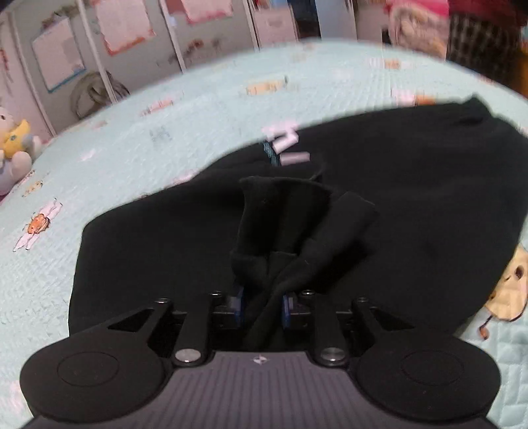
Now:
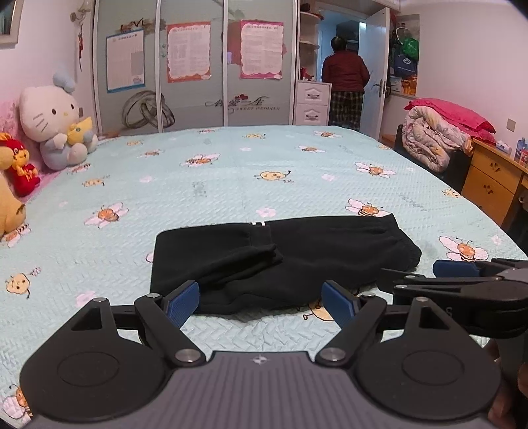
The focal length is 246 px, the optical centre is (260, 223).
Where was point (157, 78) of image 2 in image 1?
[96, 56]
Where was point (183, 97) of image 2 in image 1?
[130, 65]
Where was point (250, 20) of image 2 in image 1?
out of view
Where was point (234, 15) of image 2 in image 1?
out of view
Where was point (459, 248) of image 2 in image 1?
out of view
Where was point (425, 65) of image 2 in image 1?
out of view
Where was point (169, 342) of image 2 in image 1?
on the gripper
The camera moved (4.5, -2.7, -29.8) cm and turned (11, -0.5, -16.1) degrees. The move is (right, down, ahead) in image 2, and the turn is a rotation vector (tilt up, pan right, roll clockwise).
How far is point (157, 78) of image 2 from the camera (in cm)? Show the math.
Same point in image 1: (96, 56)
Lens distortion: too large to triangulate
Depth ≈ 189.8 cm
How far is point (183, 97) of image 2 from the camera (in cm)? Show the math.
Same point in image 1: (130, 65)
Lens distortion: too large to triangulate
Depth ≈ 207.7 cm
